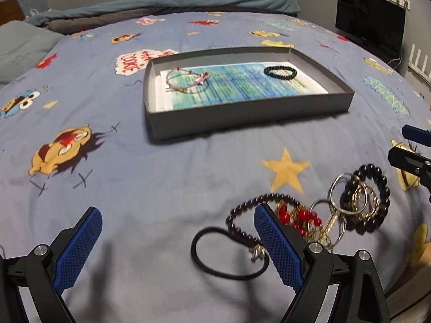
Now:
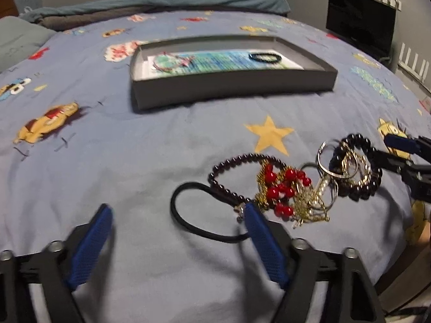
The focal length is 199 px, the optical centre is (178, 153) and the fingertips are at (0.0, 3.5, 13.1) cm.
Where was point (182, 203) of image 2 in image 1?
[201, 247]
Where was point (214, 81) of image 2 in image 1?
[232, 111]
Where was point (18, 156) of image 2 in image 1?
[35, 190]
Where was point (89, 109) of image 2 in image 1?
[103, 138]
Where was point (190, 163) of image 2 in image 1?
[209, 208]
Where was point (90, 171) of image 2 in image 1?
[112, 216]
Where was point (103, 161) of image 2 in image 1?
[124, 205]
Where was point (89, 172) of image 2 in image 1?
[110, 216]
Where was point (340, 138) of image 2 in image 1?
[353, 171]
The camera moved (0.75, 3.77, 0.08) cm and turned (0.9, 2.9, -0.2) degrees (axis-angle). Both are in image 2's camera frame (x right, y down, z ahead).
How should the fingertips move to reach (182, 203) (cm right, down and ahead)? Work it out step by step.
Same point in image 1: (201, 247)
Lens distortion: too large to triangulate
Depth ≈ 13.4 cm
Right of the camera = (x − centre x) × depth / focal length = (182 − 178) × 13.4 / 199 = 0.3 cm
Down from the camera = (y − centre y) × depth / focal length = (203 − 153) × 13.4 / 199 = 3.4 cm
From the fingertips = (right, down, depth) − fingertips = (0.3, 3.4, 13.4) − (0.0, 3.5, 13.1) = (0.3, -0.1, 0.3) cm
Would closing now pinch that exact spot? yes
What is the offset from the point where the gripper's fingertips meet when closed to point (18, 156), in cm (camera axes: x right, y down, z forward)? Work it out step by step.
Same point in image 1: (35, 190)
Lens distortion: too large to triangulate
Depth ≈ 15.6 cm
Right of the camera ≈ -16.6 cm
Down from the camera ≈ 0.3 cm
From the fingertips = (right, down, depth) − fingertips = (-16.6, 0.3, 15.6) − (0.0, 3.5, 13.1) = (-16.6, -3.2, 2.5) cm
Would closing now pinch that exact spot? no
